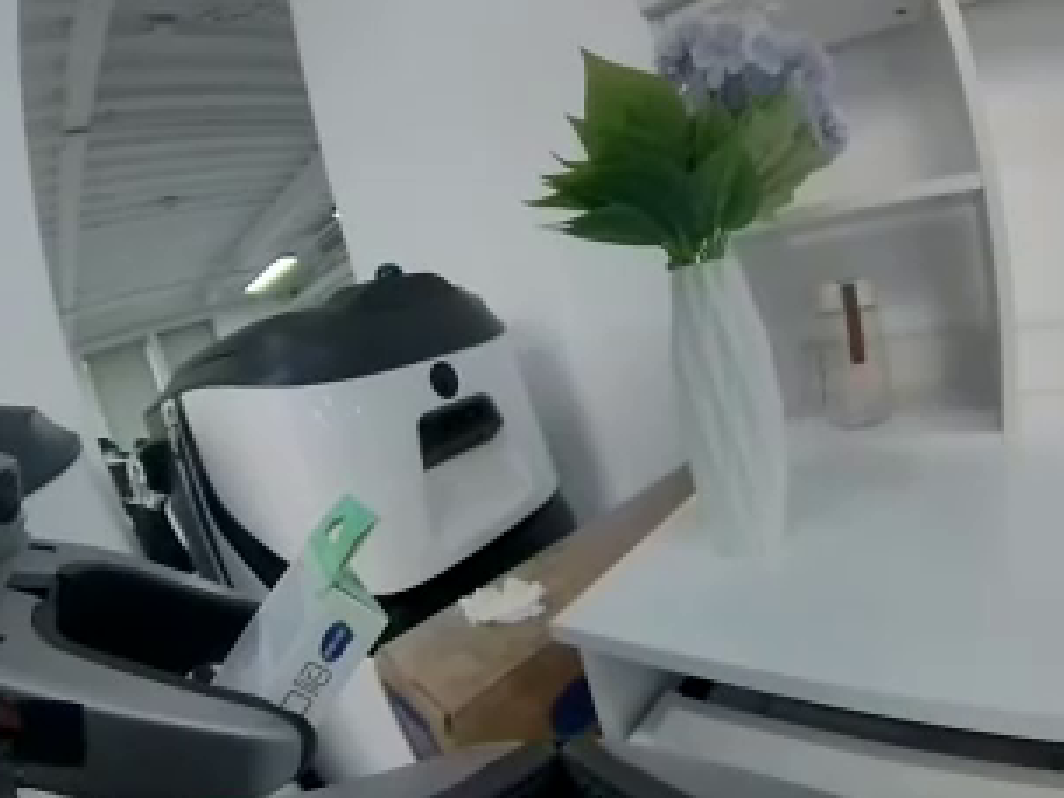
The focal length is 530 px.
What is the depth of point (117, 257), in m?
3.185
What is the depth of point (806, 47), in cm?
25.5
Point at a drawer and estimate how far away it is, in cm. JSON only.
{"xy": [852, 768], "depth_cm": 31.8}
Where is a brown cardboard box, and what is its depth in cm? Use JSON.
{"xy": [463, 687], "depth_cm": 44.7}
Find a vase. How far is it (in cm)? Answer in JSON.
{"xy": [719, 351], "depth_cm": 33.0}
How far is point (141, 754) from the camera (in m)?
0.101
